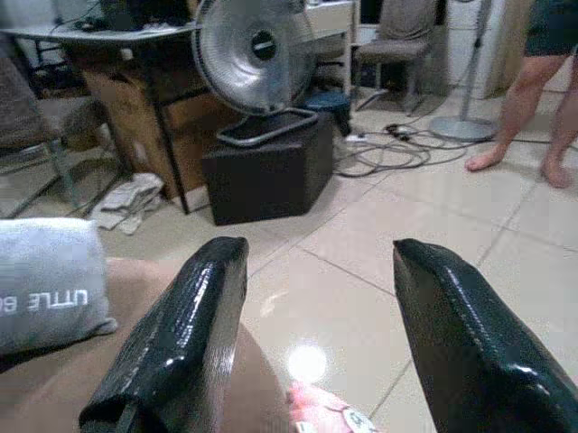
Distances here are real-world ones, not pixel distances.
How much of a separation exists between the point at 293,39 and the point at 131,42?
515 millimetres

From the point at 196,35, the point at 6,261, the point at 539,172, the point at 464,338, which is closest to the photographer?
the point at 464,338

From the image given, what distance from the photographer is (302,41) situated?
1255 mm

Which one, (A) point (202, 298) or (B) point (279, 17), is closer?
(A) point (202, 298)

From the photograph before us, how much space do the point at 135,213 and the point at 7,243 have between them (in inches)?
36.98

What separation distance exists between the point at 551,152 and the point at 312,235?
1.001 metres

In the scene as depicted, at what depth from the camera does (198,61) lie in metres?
1.113

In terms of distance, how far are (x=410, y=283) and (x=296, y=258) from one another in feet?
3.575

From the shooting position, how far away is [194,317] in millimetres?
63

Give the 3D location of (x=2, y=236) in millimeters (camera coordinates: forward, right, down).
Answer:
(493, -390, 29)

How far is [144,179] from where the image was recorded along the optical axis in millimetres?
1460

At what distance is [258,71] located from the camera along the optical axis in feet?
3.940

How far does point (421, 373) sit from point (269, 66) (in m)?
1.244

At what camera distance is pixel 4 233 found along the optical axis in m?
0.498

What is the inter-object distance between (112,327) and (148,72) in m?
0.893

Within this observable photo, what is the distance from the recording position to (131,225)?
53.59 inches

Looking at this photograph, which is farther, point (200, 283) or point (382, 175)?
point (382, 175)

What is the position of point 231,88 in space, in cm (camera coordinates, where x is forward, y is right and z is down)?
(117.3, -19.2, -40.5)

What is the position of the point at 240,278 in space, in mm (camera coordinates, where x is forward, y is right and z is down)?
(96, -13, 16)

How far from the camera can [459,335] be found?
6.3cm

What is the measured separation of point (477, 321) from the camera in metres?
0.062

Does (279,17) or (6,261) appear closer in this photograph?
(6,261)

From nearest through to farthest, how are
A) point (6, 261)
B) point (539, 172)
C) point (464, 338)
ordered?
point (464, 338), point (6, 261), point (539, 172)
